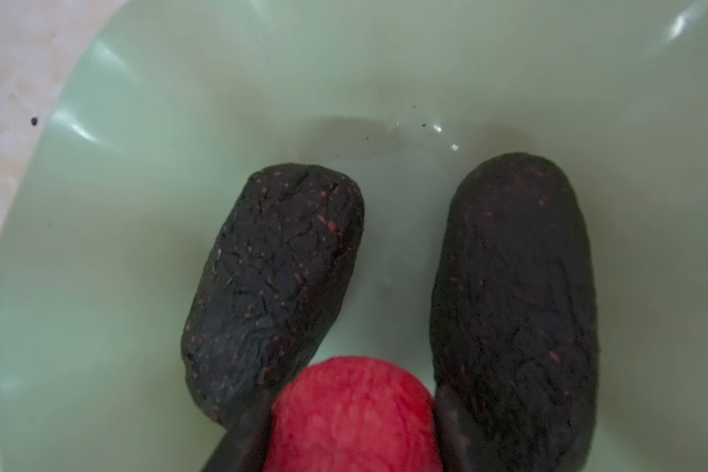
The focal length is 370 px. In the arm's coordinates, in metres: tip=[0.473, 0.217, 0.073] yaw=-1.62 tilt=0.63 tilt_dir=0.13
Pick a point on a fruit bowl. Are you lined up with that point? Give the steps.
Fruit bowl: pixel (305, 61)
Spot straight below the gripper: (343, 408)
Gap right in the picture: about -0.016 m
Gap up in the picture: about 0.099 m
Picture right, in the arm's axes = (cos(yaw), sin(yaw)) = (cos(-1.62), sin(-1.62)) = (-0.049, -0.999)
Picture up, in the arm's axes = (-sin(yaw), cos(yaw)) = (0.999, -0.049)
Move = gap right * picture right + gap up * picture up = -0.016 * (-0.049, -0.999) + 0.099 * (0.999, -0.049) = (0.100, 0.011) m
Goal = tip + move = (0.473, 0.217) + (0.100, 0.011) = (0.573, 0.228) m
Distance to move = sqrt(0.100^2 + 0.011^2) = 0.101 m
Lined up (within 0.02 m)? 0.101 >= 0.02, so no
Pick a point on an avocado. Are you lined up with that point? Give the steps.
Avocado: pixel (515, 311)
Spot straight below the gripper: (343, 408)
Gap right in the picture: about 0.046 m
Gap up in the picture: about 0.021 m
Picture right, in the arm's axes = (cos(yaw), sin(yaw)) = (cos(-1.62), sin(-1.62)) = (-0.049, -0.999)
Picture up, in the arm's axes = (-sin(yaw), cos(yaw)) = (0.999, -0.049)
Move = gap right * picture right + gap up * picture up = 0.046 * (-0.049, -0.999) + 0.021 * (0.999, -0.049) = (0.019, -0.047) m
Goal = tip + move = (0.473, 0.217) + (0.019, -0.047) = (0.492, 0.170) m
Distance to move = sqrt(0.019^2 + (-0.047)^2) = 0.051 m
Lined up (within 0.02 m)? 0.051 >= 0.02, so no
